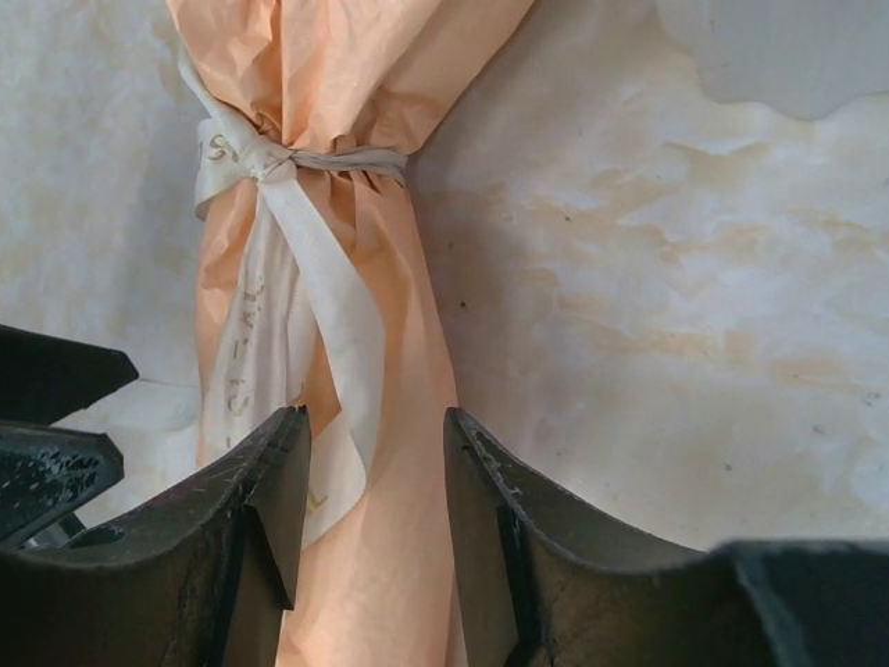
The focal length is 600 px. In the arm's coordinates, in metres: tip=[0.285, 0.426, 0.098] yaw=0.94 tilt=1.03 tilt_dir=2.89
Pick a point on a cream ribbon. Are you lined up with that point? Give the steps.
Cream ribbon: pixel (242, 156)
Where the gripper would land if lowered straight down: (423, 413)
Error right in the image ≈ -0.048 m
Error up in the image ≈ 0.076 m
Image right, in the arm's axes = (cos(yaw), sin(yaw)) = (cos(0.94), sin(0.94)) = (0.590, 0.808)
Image up, in the arm's axes = (-sin(yaw), cos(yaw)) = (-0.808, 0.590)
Move = error right × image right + error up × image up = -0.048 × (0.590, 0.808) + 0.076 × (-0.808, 0.590) = (-0.090, 0.006) m
New position = tip + move = (0.285, 0.426) + (-0.090, 0.006) = (0.195, 0.432) m
Distance to move = √((-0.090)² + 0.006²) = 0.090 m
Lined up (within 0.02 m)? 0.090 ≥ 0.02, so no
